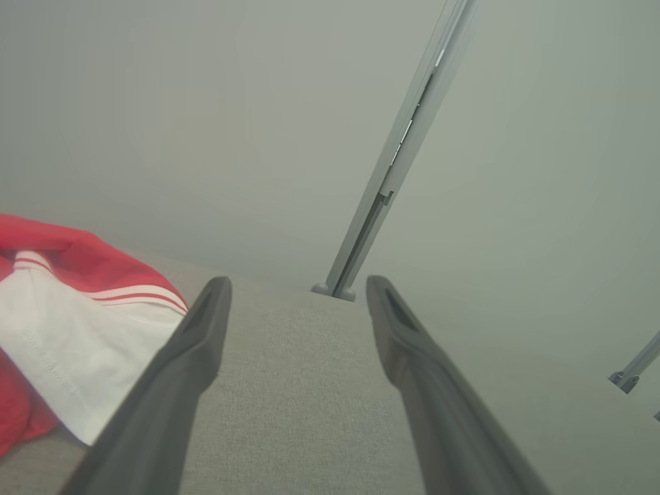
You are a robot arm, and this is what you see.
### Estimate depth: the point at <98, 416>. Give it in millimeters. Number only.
192

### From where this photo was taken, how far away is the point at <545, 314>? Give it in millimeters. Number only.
951

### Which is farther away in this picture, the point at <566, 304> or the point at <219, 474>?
point at <566, 304>

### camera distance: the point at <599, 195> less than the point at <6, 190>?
Nope

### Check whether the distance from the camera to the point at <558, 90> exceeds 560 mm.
Yep

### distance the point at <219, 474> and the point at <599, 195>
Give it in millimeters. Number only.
972

